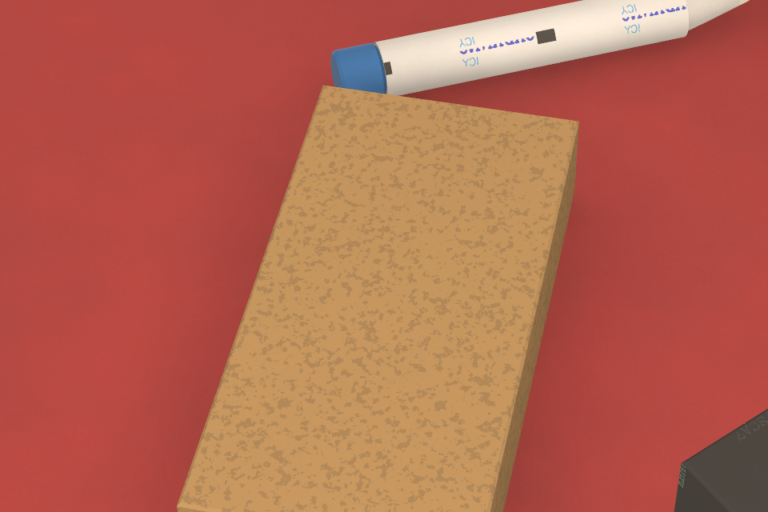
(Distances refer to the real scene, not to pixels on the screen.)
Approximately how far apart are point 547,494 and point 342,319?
2.71 inches

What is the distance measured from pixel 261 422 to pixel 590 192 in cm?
14.0

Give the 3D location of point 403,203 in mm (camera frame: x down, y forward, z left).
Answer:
(-14, 555, -5)

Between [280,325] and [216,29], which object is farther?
[216,29]

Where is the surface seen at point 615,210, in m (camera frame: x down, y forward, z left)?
(-0.013, 0.593, -0.066)

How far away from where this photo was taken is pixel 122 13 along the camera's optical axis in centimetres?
65.3

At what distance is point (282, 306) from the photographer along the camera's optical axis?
1.746 feet

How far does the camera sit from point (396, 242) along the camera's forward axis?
1.790ft

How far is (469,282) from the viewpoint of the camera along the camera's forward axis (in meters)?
0.536

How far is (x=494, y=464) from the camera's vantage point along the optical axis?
0.498 m

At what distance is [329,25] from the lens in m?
0.648

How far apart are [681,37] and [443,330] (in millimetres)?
158

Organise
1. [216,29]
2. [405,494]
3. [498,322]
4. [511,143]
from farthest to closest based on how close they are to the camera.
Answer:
[216,29] → [511,143] → [498,322] → [405,494]

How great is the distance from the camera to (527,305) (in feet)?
1.741

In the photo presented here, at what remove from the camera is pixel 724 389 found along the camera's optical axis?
0.550m

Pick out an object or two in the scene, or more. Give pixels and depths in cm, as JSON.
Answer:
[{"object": "marker", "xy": [517, 42], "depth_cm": 61.9}]

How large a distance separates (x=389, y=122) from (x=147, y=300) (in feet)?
0.273

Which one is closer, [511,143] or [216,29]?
[511,143]
